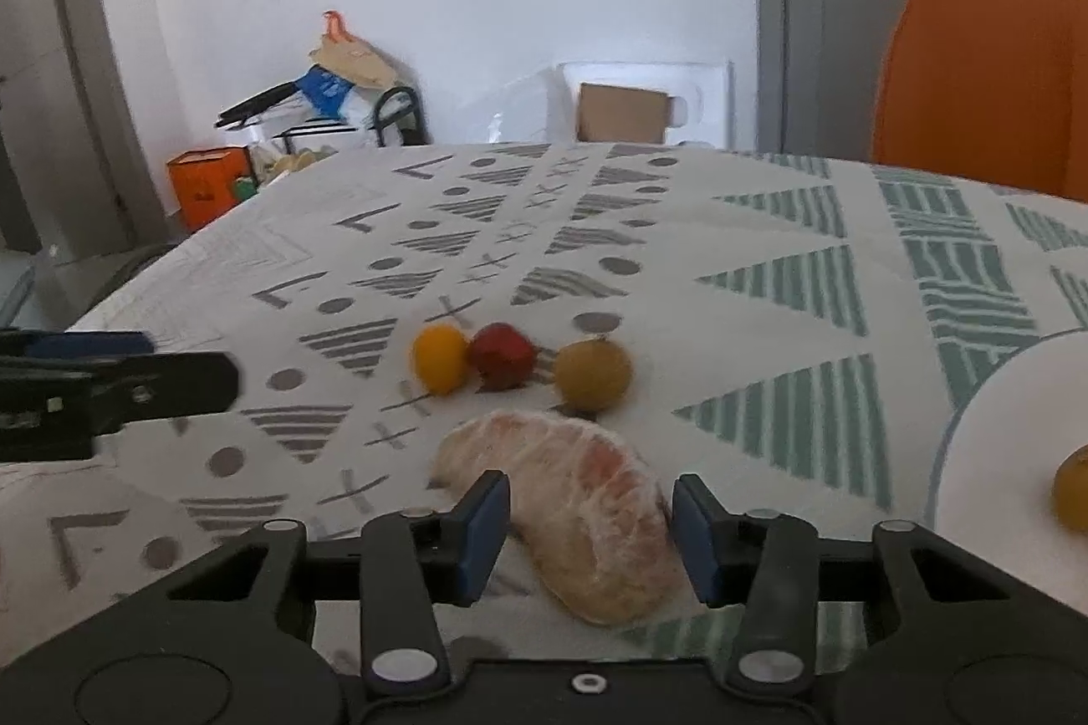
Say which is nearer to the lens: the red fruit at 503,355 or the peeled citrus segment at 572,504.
the peeled citrus segment

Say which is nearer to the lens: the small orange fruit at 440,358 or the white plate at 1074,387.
the white plate

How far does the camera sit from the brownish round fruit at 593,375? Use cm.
around 21 cm

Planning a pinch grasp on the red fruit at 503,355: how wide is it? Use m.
around 0.02 m

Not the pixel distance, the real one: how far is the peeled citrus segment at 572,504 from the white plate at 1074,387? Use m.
around 0.16 m

